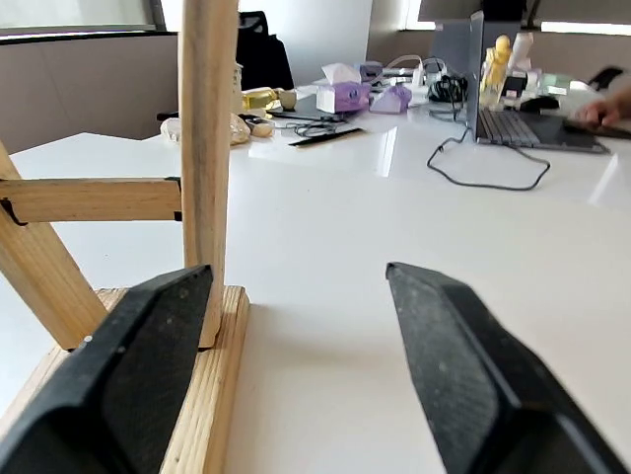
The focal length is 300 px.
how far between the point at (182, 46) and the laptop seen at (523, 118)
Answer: around 81 centimeters
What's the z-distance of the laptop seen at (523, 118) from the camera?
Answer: around 67 centimeters
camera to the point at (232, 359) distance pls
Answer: around 20 centimeters
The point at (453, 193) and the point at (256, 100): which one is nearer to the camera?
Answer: the point at (453, 193)
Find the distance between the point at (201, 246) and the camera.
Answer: around 14 centimeters
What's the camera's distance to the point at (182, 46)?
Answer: around 10 centimeters
